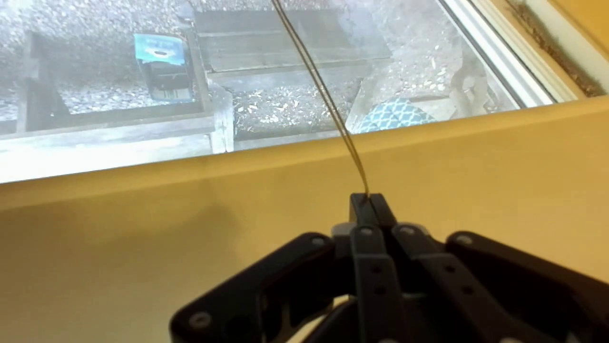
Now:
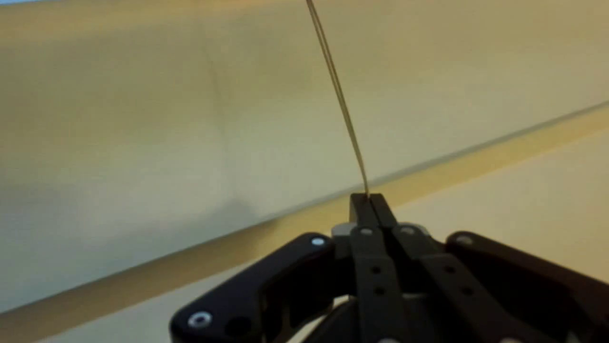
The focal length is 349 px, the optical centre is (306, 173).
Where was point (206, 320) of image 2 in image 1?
on the gripper
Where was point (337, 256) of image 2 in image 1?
on the gripper
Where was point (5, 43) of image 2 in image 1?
[35, 204]
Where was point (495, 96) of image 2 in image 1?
hidden
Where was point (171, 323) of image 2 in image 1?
on the gripper
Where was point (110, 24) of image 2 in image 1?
[143, 183]
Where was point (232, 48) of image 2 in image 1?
[265, 211]
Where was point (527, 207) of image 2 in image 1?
out of view
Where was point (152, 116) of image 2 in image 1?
[172, 293]
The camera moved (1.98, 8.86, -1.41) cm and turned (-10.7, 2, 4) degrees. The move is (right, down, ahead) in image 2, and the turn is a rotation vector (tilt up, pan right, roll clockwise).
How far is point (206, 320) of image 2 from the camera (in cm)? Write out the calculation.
Same point in image 1: it moves with the camera, so can't triangulate
Depth by eye ~ 8.5 cm
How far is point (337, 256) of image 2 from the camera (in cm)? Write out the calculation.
Same point in image 1: it moves with the camera, so can't triangulate
Depth by eye ~ 12.2 cm
